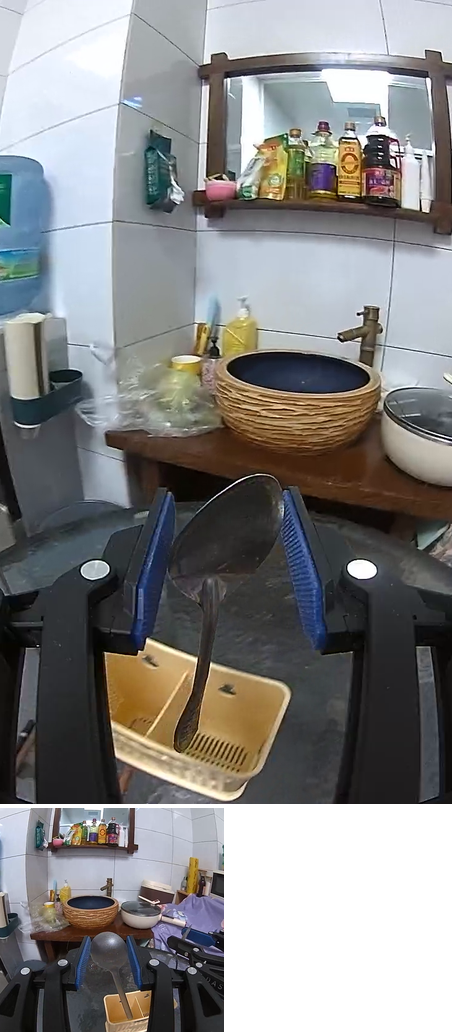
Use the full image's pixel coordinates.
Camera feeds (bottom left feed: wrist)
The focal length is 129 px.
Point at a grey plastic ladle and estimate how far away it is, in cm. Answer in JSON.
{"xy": [109, 951], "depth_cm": 11.1}
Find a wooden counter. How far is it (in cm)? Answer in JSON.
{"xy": [88, 932], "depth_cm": 76.8}
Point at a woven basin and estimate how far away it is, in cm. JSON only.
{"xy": [91, 911], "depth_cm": 72.3}
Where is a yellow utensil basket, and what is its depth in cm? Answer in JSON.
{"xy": [112, 1005], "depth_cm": 22.1}
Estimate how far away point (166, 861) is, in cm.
113.6
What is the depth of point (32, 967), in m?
0.716
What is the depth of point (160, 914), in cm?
80.7
